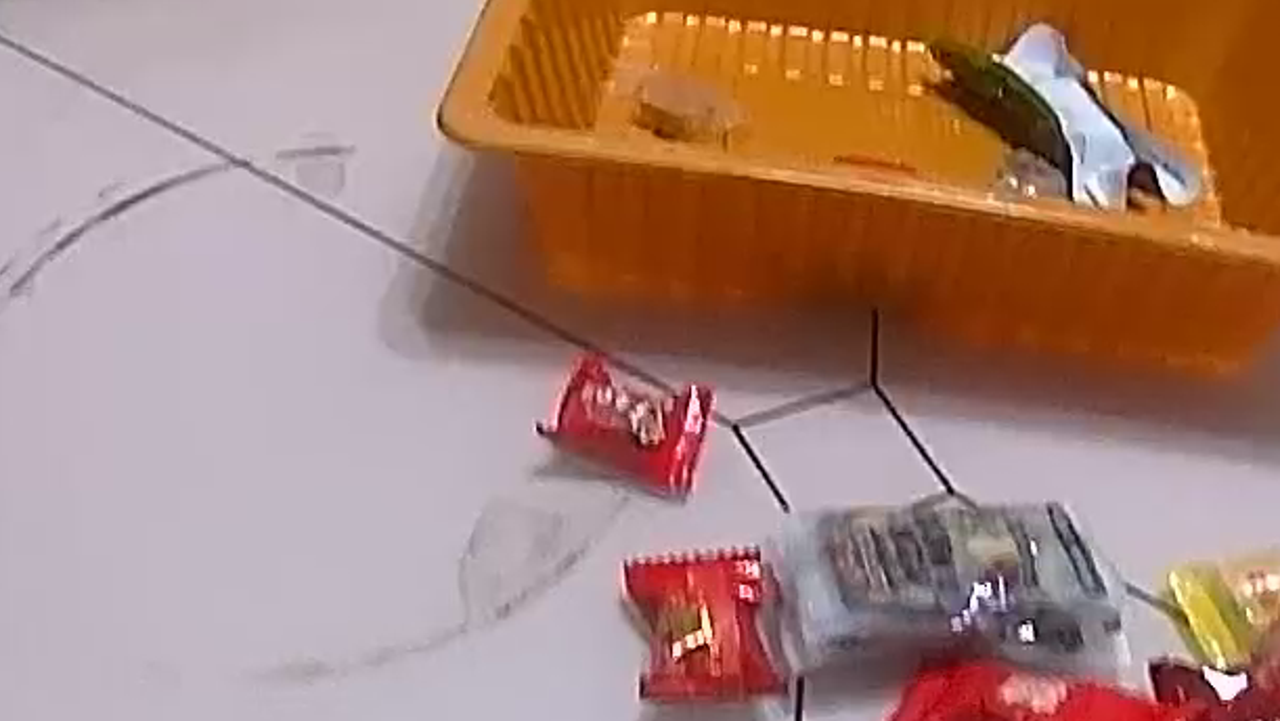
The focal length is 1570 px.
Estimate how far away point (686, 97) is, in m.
0.509
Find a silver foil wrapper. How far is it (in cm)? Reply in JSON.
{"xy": [1084, 122], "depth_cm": 50.8}
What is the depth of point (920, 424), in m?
0.445
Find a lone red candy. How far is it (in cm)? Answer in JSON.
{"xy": [635, 418], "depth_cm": 40.8}
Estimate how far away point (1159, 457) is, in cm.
45.2
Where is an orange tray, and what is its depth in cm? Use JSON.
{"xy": [654, 246], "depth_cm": 44.6}
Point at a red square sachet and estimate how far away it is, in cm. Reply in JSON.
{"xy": [702, 619], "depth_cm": 36.5}
